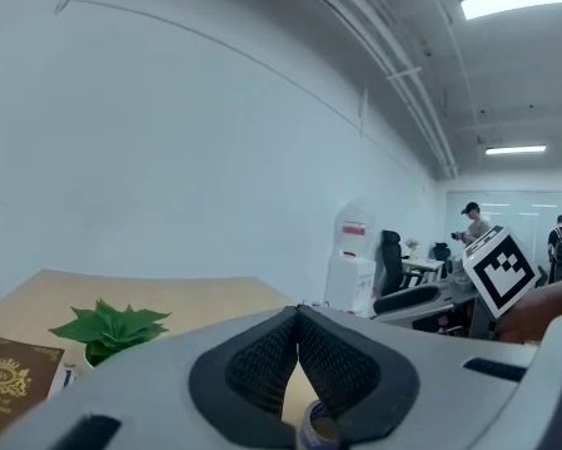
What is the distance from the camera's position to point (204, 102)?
88.4 cm

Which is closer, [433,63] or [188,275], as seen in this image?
[188,275]

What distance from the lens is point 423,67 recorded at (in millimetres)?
1885

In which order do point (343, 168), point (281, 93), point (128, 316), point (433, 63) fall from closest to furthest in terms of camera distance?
point (128, 316), point (281, 93), point (343, 168), point (433, 63)

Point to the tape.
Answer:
(317, 430)

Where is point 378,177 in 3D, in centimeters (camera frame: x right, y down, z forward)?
(111.5, -53.7, 196.6)

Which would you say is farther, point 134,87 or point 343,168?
point 343,168

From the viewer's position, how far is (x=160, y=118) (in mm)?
772

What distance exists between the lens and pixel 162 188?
821 millimetres

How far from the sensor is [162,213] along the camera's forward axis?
2.731ft

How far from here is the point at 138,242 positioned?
77.8 centimetres

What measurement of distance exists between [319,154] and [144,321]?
145.3 cm

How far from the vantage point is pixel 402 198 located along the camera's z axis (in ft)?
7.902

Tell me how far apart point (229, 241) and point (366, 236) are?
3.388 ft

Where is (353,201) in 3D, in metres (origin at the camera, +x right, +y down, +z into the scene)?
(0.615, -0.199, 1.528)

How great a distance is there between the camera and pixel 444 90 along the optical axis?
216.2cm

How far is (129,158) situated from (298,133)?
41.81 inches

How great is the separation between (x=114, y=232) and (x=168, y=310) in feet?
1.656
